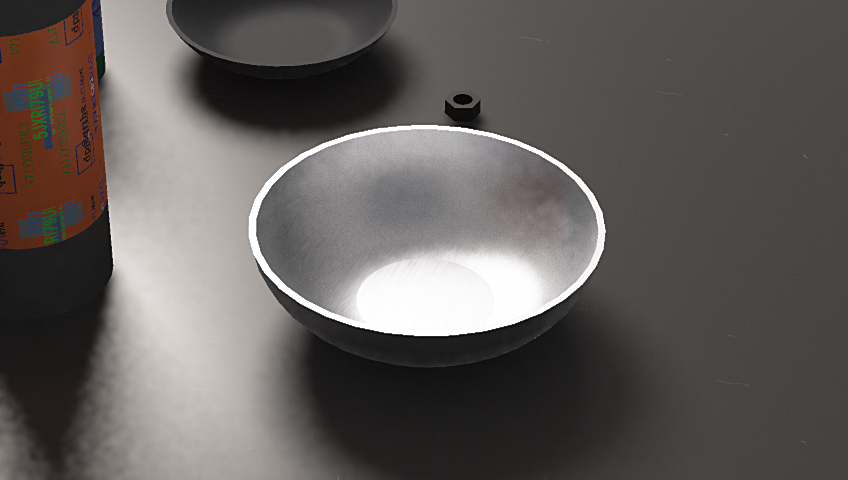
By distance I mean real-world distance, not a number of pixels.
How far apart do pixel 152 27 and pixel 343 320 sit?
0.34m

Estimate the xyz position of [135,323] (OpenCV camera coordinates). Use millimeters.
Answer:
(-131, 38, 1028)

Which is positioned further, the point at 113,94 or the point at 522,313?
the point at 113,94

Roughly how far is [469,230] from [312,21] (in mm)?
216

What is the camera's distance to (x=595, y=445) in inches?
38.02

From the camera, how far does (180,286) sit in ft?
3.45

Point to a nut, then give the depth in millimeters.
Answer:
(462, 106), 1162 millimeters

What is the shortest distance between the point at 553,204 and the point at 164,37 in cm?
28.2

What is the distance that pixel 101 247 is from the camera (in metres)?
1.04

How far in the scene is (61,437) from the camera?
3.166ft

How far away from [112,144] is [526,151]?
222mm

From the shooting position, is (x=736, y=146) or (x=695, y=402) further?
(x=736, y=146)

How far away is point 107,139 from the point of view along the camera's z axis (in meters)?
1.15

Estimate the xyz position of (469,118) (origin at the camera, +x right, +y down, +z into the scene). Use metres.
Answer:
(0.023, -0.063, 1.165)

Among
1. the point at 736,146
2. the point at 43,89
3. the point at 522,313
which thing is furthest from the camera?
the point at 736,146

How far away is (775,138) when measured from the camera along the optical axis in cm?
115.7

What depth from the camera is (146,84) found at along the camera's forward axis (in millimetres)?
1190

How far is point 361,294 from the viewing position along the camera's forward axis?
3.417ft
